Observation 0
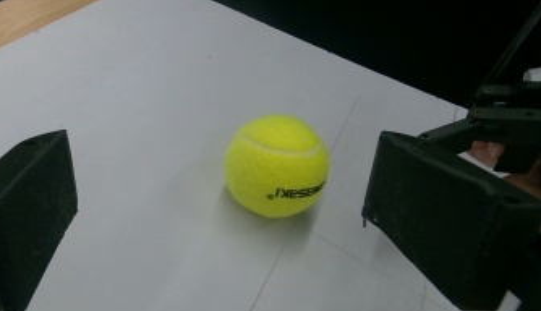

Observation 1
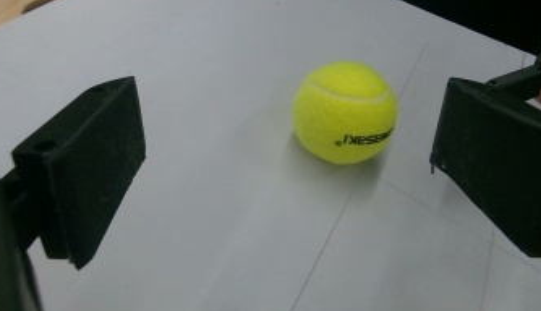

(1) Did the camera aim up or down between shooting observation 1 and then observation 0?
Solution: up
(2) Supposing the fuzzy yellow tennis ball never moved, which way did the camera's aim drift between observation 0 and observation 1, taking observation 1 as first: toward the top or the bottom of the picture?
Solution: the top
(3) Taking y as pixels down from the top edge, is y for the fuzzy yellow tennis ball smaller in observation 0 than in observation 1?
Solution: no
